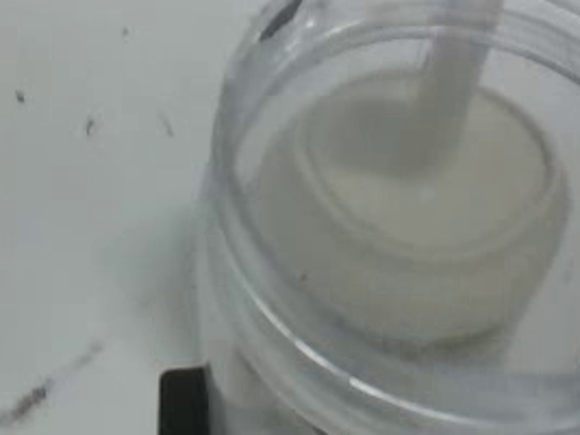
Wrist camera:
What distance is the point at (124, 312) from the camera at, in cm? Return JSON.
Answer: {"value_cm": 39}
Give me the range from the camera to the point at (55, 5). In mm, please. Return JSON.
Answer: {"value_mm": 462}
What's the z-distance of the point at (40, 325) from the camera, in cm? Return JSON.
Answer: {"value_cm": 38}
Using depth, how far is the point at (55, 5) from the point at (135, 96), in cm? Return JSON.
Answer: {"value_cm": 5}
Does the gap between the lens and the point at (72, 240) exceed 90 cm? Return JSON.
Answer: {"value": false}
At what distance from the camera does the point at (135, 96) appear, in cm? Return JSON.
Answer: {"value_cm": 44}
